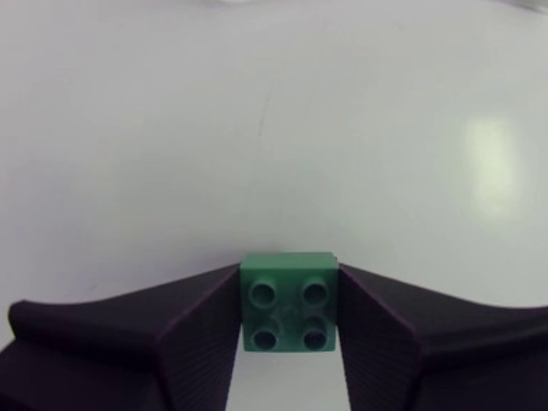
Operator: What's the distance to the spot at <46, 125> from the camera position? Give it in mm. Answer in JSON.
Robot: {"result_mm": 144}
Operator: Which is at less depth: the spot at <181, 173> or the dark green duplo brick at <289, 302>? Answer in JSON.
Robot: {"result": "dark green duplo brick at <289, 302>"}
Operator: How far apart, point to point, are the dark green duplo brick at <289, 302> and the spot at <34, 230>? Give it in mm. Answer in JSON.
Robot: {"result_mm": 150}
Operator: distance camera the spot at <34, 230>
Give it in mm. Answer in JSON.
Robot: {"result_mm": 146}
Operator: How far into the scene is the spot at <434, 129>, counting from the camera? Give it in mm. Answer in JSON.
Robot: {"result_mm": 135}
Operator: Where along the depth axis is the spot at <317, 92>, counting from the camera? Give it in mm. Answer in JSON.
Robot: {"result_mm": 137}
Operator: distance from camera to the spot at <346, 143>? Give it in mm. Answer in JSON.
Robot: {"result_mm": 137}
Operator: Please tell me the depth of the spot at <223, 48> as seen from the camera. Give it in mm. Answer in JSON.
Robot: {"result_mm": 138}
